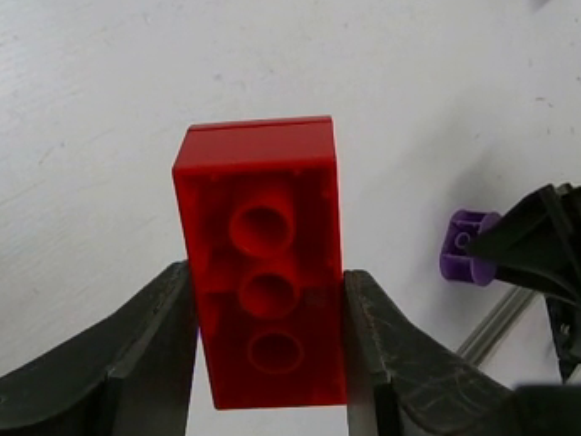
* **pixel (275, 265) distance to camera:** 13.8 cm
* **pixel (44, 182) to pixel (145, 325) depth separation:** 22.1 cm
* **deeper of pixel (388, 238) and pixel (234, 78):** pixel (388, 238)
